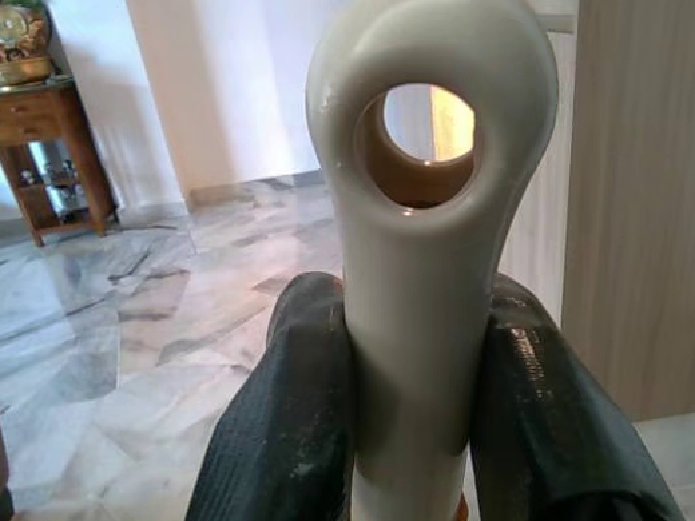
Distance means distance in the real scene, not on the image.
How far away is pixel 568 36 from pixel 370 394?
886mm

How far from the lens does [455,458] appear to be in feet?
0.287

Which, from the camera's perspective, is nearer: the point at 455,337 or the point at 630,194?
the point at 455,337

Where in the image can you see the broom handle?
(429,287)

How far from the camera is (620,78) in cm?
80.3

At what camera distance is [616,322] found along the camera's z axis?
983mm

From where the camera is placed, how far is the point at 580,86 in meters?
0.805

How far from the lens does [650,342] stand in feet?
3.311

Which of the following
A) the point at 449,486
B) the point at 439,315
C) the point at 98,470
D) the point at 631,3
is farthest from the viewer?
the point at 98,470

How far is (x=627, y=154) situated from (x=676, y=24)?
19.0 centimetres

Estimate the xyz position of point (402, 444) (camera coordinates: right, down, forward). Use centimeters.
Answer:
(0.8, 2.7, 8.0)

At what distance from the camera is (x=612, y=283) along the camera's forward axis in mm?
944

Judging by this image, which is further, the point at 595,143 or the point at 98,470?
the point at 98,470

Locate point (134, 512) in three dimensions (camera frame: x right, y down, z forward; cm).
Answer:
(-43.3, 51.2, 111.0)

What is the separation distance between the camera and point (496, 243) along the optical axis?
66mm

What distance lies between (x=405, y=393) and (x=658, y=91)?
35.84 inches

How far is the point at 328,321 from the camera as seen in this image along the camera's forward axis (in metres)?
0.077
